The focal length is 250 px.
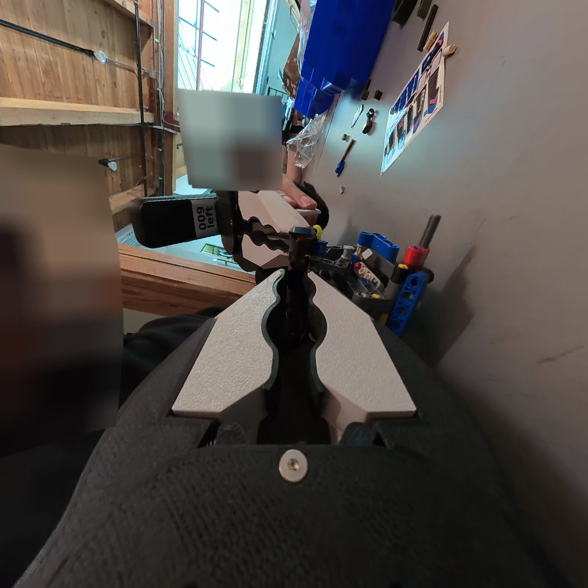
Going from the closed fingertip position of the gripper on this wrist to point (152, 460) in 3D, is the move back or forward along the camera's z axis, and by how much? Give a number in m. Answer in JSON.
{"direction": "back", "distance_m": 0.099}

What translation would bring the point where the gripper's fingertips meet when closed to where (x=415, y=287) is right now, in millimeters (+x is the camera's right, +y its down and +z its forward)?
(58, 11, -34)

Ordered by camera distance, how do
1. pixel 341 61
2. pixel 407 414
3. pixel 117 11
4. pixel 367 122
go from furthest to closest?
pixel 117 11 > pixel 341 61 > pixel 367 122 > pixel 407 414

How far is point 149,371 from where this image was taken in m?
0.310

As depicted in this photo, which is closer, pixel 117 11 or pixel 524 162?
pixel 524 162

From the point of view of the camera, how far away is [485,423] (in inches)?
3.82

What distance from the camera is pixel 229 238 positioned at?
0.259 meters

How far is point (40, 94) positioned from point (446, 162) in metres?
4.249

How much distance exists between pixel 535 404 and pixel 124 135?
216.71 inches

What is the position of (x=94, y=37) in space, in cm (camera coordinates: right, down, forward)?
(-246.6, -317.5, 305.4)

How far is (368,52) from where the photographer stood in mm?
359

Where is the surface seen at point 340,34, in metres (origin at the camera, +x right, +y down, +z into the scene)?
(0.065, -0.361, 0.343)

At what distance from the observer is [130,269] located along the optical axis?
2.722 ft

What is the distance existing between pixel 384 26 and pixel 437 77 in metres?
0.261

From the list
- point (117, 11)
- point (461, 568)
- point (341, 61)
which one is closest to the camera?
point (461, 568)

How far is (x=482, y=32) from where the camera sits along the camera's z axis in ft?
0.497

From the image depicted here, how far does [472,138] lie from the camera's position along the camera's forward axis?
140 millimetres

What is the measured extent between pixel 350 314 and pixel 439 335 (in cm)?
6.5

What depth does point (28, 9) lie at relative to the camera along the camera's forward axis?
233.0cm

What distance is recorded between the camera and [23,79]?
2436 millimetres

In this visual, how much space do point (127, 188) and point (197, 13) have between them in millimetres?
3307

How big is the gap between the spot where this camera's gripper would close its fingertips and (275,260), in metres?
0.043

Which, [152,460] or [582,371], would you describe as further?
[582,371]

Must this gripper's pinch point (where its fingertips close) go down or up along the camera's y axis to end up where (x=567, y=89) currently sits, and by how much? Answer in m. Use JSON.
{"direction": "up", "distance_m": 0.065}

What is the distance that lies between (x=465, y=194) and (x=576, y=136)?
4.6cm

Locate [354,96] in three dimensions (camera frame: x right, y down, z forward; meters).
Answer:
(0.109, -0.356, 0.445)

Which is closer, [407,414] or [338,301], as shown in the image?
[407,414]
